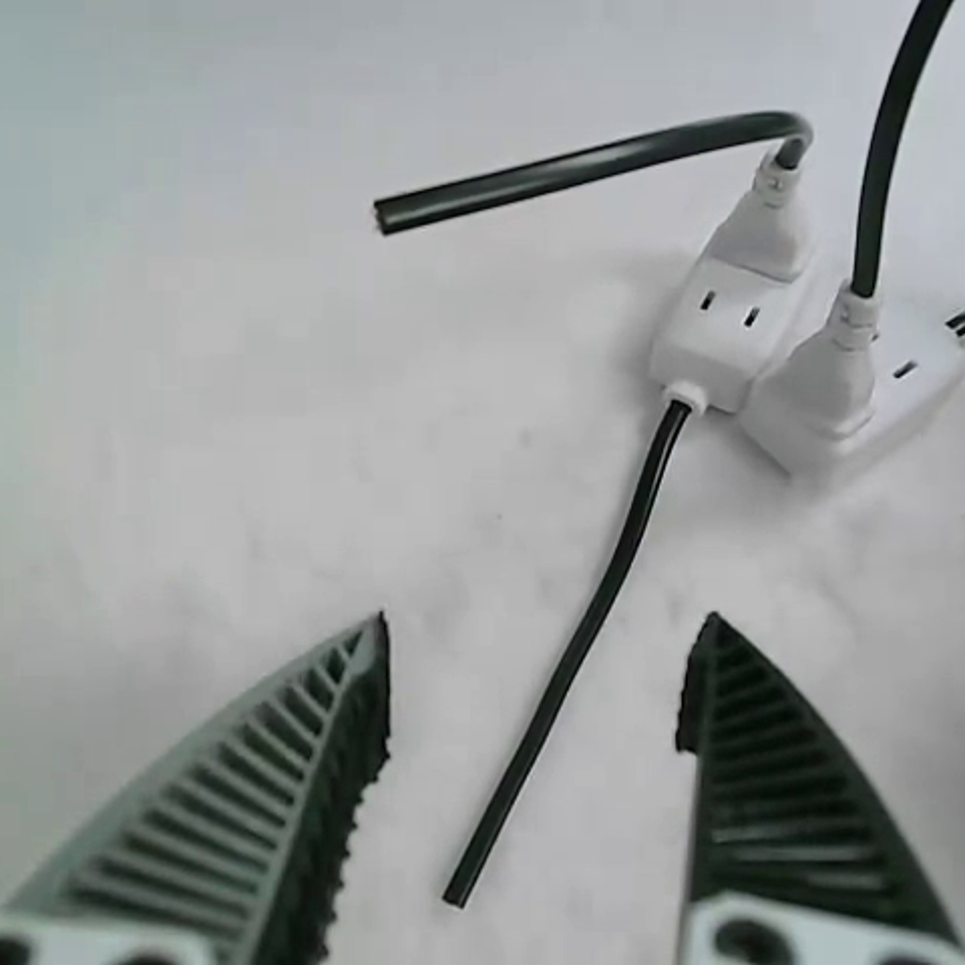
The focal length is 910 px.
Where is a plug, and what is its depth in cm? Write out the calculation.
Pixel: (740, 300)
Endpoints: (681, 398), (802, 197)
Span in pixels = sqrt((802 - 681)^2 + (398 - 197)^2) = 235 px
Actual span: about 5.8 cm
Distance from the camera = focal length * actual span / span in pixels = 910 * 5.8 / 235 = 22.5 cm
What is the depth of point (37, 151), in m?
0.342
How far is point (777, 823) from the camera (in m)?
0.089
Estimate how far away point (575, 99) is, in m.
0.330
